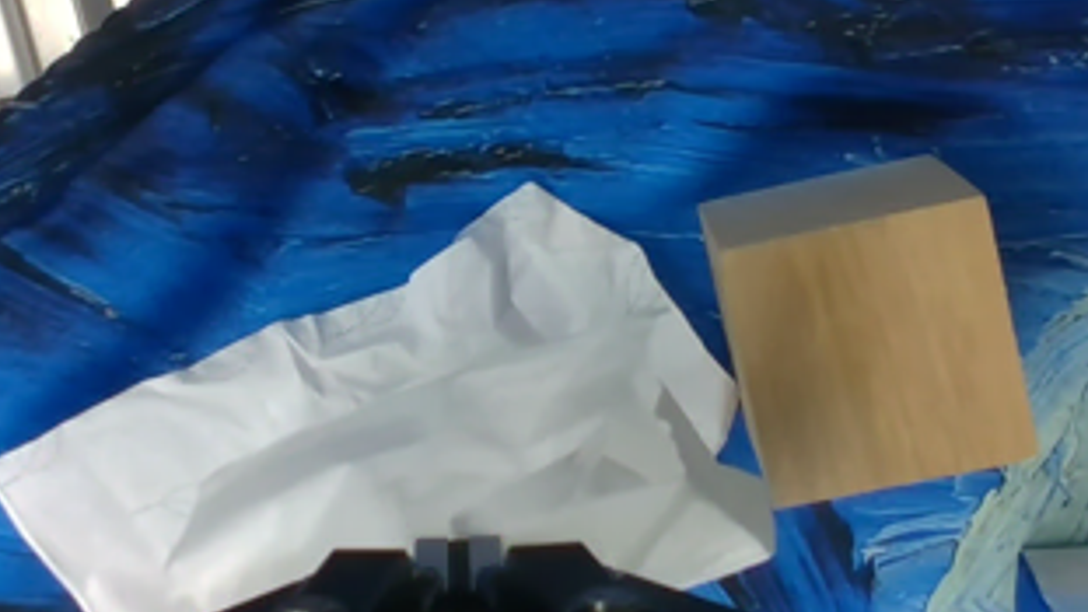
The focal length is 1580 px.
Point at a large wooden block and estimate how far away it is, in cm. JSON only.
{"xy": [851, 253], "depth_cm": 34.2}
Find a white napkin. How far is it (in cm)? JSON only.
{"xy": [495, 403], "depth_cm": 40.0}
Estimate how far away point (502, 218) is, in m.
0.397
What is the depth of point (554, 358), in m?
0.399
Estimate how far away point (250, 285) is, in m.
0.402
